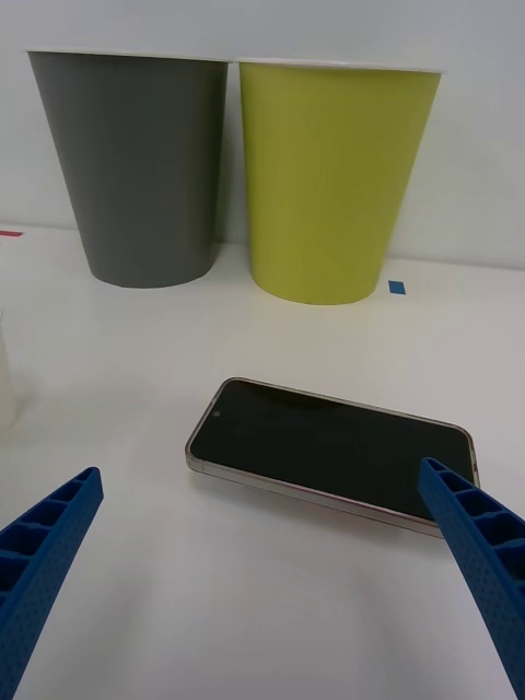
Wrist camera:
Give the black phone's coordinates in the camera frame, in centimeters, with axes x right, y up, z forward.
Answer: (4.4, -5.3, 25.7)
